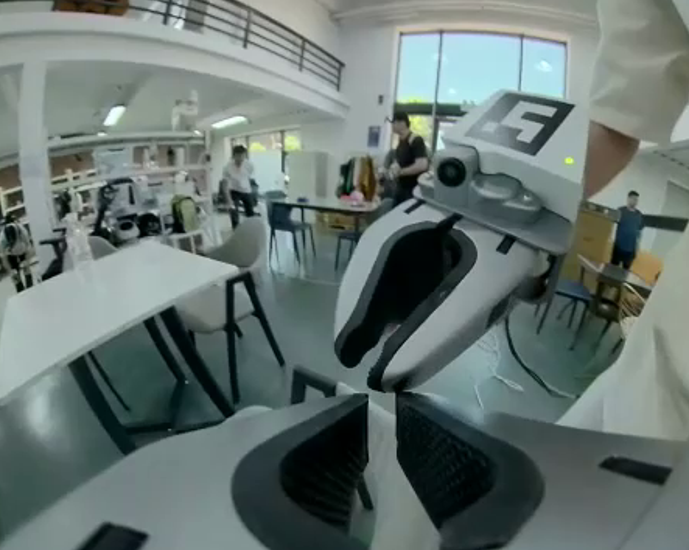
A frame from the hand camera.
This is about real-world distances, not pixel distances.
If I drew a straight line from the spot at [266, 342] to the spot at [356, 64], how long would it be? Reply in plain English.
Somewhere around 18.0 ft.
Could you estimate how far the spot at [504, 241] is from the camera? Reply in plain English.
Around 0.3 ft.
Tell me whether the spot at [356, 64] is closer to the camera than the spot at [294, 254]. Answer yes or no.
no
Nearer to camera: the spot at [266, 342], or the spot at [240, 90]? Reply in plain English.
The spot at [266, 342] sits closer.
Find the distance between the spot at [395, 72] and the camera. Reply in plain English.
The spot at [395, 72] sits about 12.6 ft away.
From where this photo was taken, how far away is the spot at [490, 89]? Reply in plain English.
It's 10.7 ft away.
